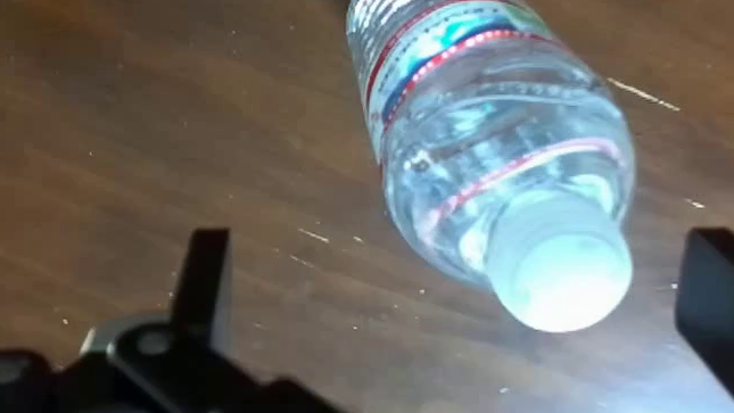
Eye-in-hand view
extra depth of the spot at (x=296, y=337) over the spot at (x=215, y=109) - 67 mm
the spot at (x=141, y=66) camera distance - 353 mm
the spot at (x=121, y=2) depth value - 338 mm
the spot at (x=308, y=171) depth (from camera) - 385 mm
true distance the spot at (x=121, y=2) to the spot at (x=23, y=247) - 134 mm
camera depth of the spot at (x=104, y=139) - 368 mm
depth to the spot at (x=23, y=247) - 392 mm
